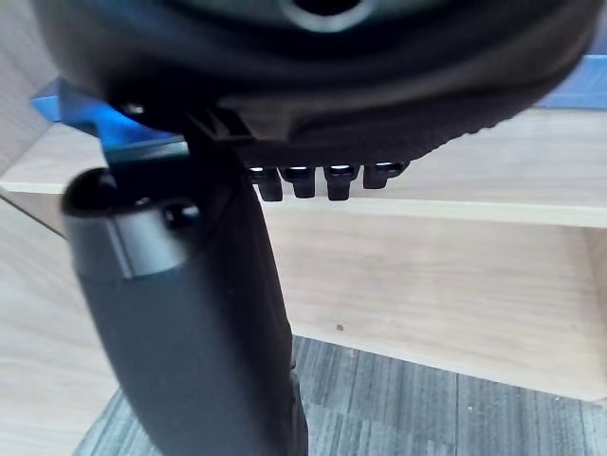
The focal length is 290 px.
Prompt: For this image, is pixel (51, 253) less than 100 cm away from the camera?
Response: yes

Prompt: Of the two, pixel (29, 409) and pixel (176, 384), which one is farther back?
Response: pixel (29, 409)

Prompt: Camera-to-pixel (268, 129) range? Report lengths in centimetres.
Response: about 6.0 cm

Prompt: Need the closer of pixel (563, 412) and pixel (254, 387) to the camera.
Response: pixel (254, 387)

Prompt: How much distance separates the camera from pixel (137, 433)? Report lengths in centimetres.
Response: about 58.0 cm

